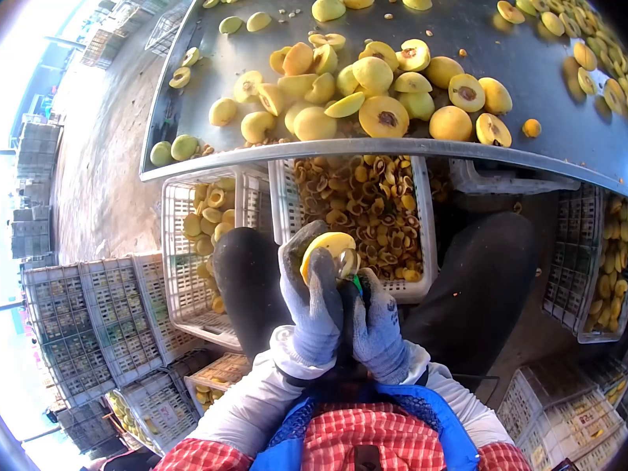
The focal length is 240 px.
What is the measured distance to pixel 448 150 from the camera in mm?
266

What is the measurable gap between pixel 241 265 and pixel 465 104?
0.449m

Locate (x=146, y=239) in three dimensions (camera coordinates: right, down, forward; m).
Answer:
(-0.962, 0.015, 1.142)

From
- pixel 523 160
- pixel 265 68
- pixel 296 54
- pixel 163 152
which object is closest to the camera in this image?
pixel 523 160

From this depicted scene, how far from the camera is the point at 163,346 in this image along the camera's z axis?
78.4 cm

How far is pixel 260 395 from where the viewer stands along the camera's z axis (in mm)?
248

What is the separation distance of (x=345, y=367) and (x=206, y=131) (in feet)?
1.748

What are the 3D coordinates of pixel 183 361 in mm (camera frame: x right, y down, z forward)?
(-627, 598, 912)

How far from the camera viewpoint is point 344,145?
0.316 meters

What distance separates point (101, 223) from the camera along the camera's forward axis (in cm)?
142.8

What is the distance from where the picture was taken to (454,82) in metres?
0.266

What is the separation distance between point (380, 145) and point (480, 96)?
7.89 inches

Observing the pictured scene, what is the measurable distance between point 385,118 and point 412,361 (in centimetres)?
32.6

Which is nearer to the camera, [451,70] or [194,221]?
[451,70]

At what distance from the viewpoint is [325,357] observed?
0.256 meters

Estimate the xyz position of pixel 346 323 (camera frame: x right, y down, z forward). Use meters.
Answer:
(0.033, 0.090, 0.236)

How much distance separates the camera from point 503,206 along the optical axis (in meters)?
0.585

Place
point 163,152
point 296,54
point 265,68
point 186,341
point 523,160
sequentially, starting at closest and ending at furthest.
point 523,160 → point 296,54 → point 265,68 → point 163,152 → point 186,341

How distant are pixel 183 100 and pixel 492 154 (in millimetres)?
696

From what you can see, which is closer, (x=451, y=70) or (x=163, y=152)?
(x=451, y=70)

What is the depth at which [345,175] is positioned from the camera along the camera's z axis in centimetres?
58.6

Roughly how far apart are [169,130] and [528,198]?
1074 mm

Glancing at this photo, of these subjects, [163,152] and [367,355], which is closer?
[367,355]
